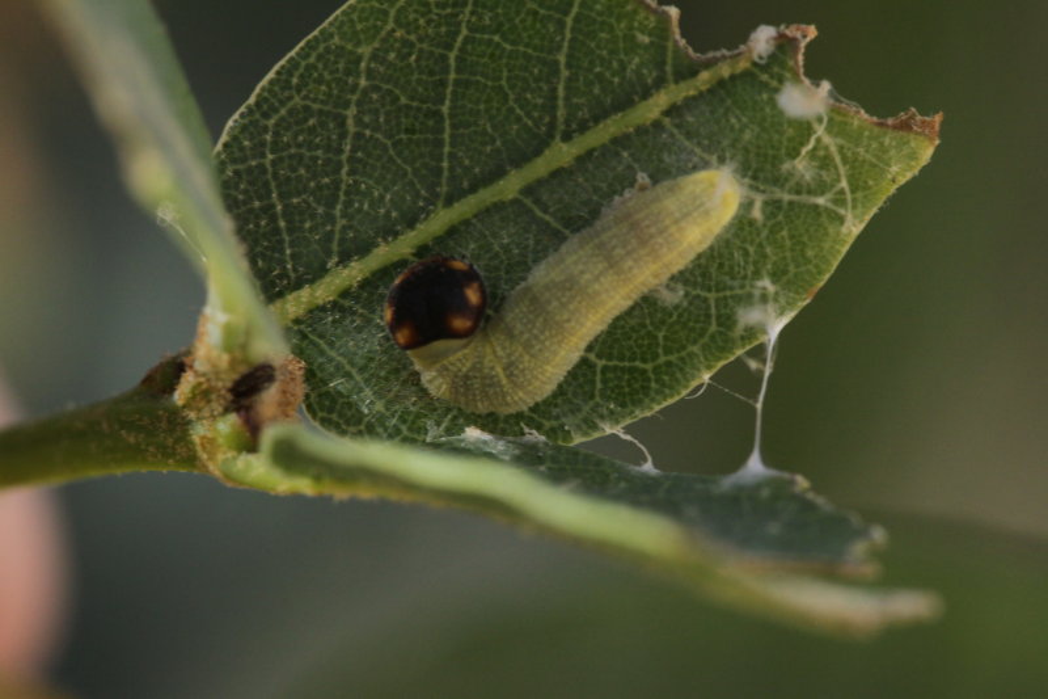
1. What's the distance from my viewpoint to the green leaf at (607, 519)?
5 centimetres
